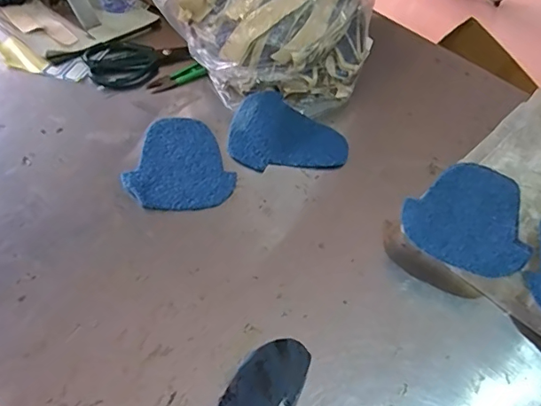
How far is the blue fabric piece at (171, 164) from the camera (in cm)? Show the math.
Opposite edges: (120, 177), (236, 177)
Physical size ≈ 14.3 cm
Size in the image = 236 - 120 = 116 px
Focal length ≈ 490 px
Distance from the camera = focal length * physical size / size in the image = 490 * 14.3 / 116 = 60.4 cm
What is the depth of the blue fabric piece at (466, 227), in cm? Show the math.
Opposite edges: (401, 220), (518, 220)
Physical size ≈ 12.7 cm
Size in the image = 518 - 401 = 117 px
Distance from the camera = focal length * physical size / size in the image = 490 * 12.7 / 117 = 53.2 cm
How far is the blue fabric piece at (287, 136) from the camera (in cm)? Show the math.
Opposite edges: (227, 141), (346, 141)
Physical size ≈ 15.3 cm
Size in the image = 346 - 227 = 119 px
Distance from the camera = focal length * physical size / size in the image = 490 * 15.3 / 119 = 63.0 cm
